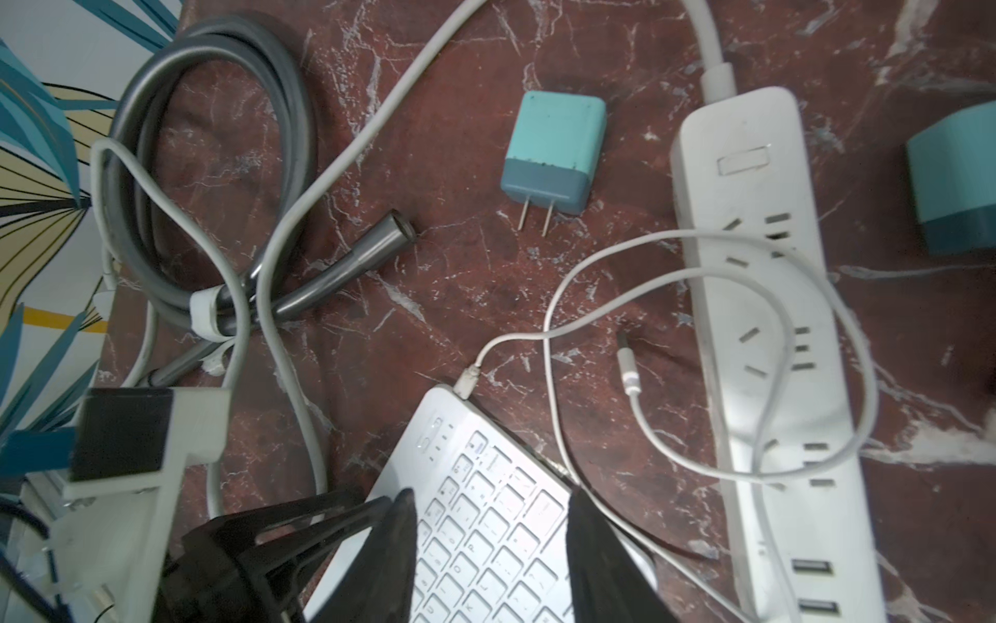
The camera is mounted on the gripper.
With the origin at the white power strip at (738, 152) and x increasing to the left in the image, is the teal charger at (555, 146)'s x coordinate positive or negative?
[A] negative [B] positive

B

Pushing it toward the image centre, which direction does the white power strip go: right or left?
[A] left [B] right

A

